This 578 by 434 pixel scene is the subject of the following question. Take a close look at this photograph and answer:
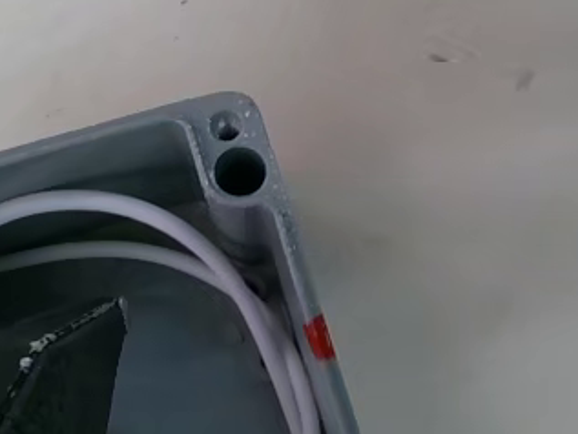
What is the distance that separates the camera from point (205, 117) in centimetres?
11.2

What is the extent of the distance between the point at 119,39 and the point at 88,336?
0.311 ft

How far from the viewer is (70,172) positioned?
11.9cm

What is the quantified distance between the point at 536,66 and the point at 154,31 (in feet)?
0.28

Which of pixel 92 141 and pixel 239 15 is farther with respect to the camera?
pixel 239 15

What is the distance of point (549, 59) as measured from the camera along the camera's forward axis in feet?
0.54

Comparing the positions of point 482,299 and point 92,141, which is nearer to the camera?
point 92,141

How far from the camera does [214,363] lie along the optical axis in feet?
0.46

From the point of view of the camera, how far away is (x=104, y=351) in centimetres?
9.2

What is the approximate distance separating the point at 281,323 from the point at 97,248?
0.04 m

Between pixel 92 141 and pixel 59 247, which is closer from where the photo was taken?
pixel 92 141

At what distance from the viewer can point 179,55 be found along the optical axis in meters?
0.16

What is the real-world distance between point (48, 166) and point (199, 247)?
29mm

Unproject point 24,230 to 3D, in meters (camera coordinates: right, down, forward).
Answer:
(-0.048, 0.003, 0.132)

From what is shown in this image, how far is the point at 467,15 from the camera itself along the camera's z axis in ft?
0.54

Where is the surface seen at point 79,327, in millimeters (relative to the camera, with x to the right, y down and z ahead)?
(-24, 13, 84)

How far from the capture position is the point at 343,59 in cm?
16.3

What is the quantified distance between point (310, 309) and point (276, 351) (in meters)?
0.02

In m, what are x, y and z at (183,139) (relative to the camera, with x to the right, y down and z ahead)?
(-0.017, -0.012, 0.116)

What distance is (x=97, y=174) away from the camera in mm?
122

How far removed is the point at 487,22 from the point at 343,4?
0.03 metres
